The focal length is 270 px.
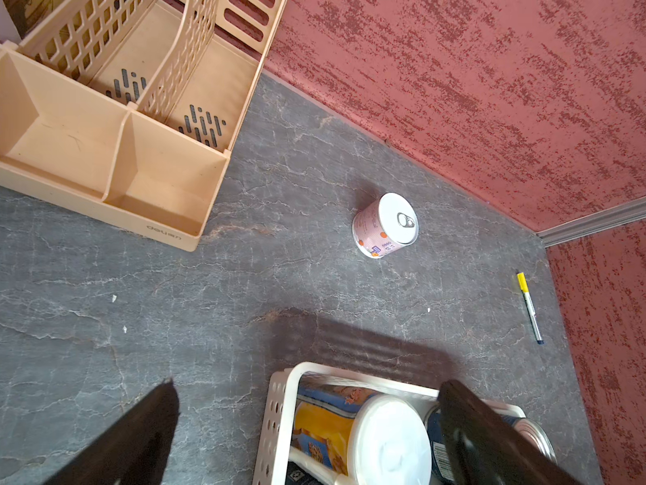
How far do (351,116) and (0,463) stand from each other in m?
0.592

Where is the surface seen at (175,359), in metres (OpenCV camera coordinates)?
(-0.142, 0.105, 0.255)

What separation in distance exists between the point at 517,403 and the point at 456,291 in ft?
0.678

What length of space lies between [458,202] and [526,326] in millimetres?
276

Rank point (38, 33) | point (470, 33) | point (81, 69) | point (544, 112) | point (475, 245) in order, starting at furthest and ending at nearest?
point (475, 245), point (544, 112), point (470, 33), point (81, 69), point (38, 33)

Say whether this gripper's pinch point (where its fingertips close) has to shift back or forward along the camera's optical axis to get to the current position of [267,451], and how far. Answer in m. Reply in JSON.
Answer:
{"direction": "forward", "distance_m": 0.150}

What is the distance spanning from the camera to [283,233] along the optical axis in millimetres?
359

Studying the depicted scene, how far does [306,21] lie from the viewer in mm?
400

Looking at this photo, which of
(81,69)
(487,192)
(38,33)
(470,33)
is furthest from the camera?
(487,192)

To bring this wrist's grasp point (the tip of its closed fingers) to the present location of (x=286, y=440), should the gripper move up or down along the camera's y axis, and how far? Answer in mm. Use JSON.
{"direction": "down", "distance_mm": 92}

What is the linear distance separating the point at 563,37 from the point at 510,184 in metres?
0.315

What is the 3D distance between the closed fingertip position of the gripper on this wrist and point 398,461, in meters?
0.135

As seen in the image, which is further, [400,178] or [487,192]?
[487,192]

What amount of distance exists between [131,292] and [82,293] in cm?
3.8

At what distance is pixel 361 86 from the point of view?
481 mm

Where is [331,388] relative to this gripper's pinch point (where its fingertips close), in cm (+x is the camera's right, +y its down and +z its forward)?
(1.2, 7.3, 15.2)

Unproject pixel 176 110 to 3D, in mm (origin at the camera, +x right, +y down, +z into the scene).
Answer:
(-186, -156, 332)

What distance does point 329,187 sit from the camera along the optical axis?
429mm

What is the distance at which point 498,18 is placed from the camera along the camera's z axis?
1.250 feet

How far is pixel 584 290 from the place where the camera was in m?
0.716

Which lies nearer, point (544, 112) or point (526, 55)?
point (526, 55)

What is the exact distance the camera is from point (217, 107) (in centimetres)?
36.5

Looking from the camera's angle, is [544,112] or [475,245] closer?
[544,112]

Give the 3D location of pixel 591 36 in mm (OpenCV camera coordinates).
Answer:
(367, -264, 392)

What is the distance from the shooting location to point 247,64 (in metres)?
0.416

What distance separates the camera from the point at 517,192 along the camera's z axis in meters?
0.681

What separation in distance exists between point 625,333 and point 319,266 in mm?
735
